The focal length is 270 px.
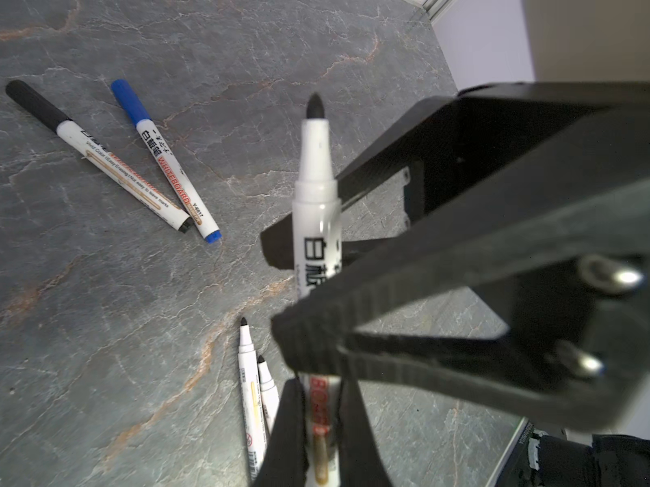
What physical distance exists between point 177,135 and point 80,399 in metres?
0.19

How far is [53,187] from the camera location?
7.07 inches

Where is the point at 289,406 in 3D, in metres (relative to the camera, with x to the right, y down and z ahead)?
(-0.010, 0.043, 0.079)

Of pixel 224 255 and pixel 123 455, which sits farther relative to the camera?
pixel 224 255

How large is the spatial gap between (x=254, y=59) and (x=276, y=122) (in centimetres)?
7.3

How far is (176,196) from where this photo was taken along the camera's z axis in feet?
0.73

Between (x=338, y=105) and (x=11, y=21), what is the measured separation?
298 millimetres

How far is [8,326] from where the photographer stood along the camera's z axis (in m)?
0.15

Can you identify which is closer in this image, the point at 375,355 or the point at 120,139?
the point at 375,355

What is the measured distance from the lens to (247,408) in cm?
20.4

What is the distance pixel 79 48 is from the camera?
8.16 inches

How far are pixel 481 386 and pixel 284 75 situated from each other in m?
0.34

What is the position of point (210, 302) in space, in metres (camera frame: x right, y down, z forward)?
(-0.092, 0.044, 0.217)

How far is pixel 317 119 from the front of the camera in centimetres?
7.8

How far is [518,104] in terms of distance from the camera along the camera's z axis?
0.242 ft

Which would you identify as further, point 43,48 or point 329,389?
point 43,48

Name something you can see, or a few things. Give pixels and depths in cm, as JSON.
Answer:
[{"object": "blue-capped pen", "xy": [168, 164], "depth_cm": 21.3}, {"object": "black-capped pen", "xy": [109, 164], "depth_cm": 19.0}, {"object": "uncapped white pen", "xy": [314, 169], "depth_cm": 7.8}]

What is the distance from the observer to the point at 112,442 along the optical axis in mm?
168
